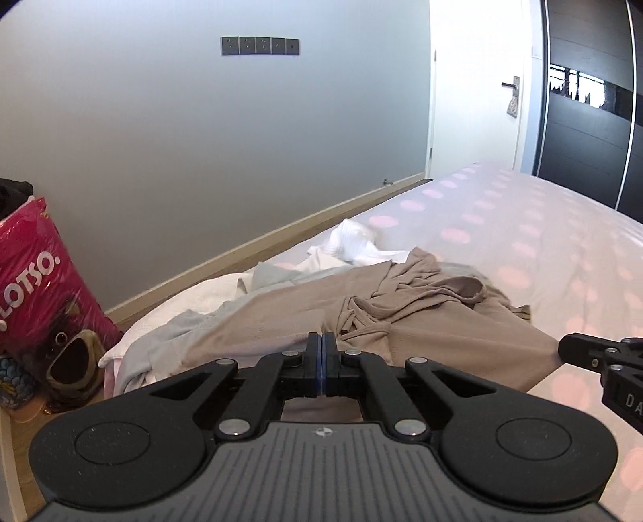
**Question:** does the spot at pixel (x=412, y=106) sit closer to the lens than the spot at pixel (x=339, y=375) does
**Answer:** no

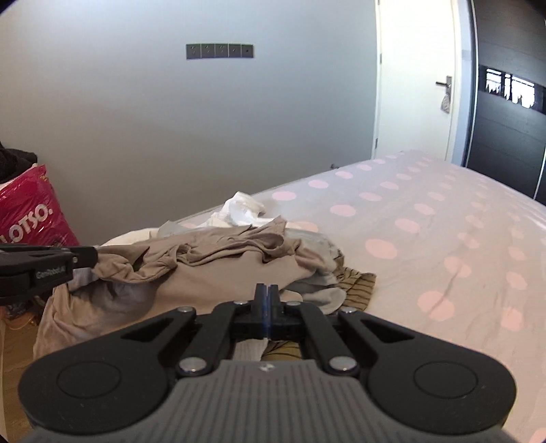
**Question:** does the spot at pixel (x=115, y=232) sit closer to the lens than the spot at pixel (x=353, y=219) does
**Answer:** no

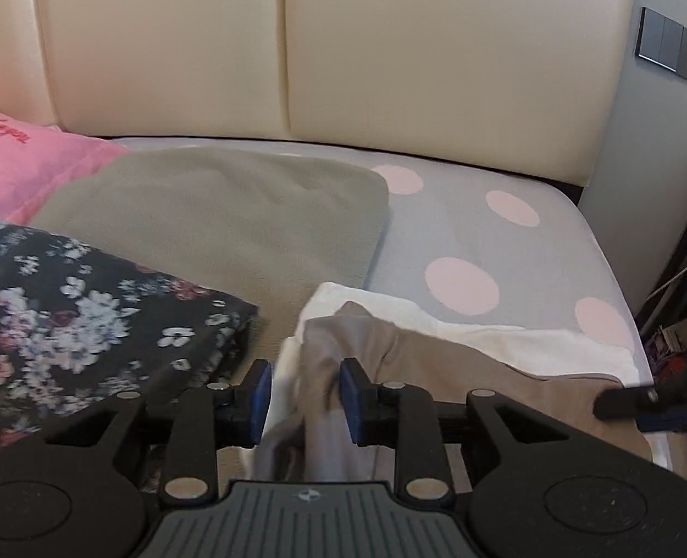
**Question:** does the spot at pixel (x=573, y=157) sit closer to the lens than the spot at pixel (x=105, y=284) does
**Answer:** no

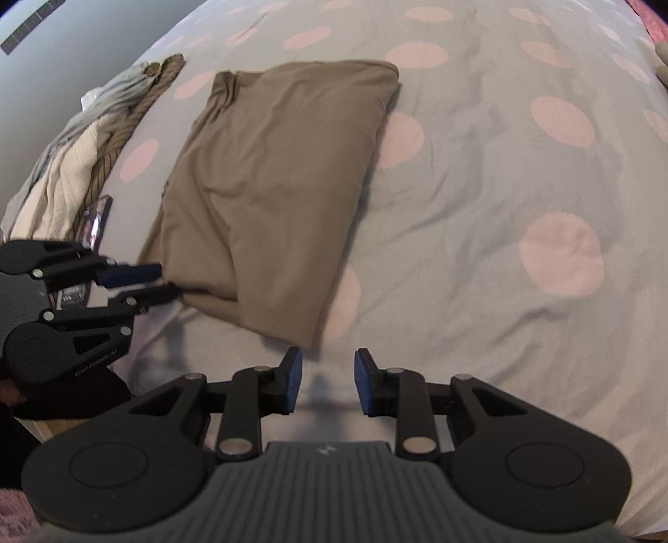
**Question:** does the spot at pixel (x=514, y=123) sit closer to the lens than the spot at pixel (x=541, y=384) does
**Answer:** no

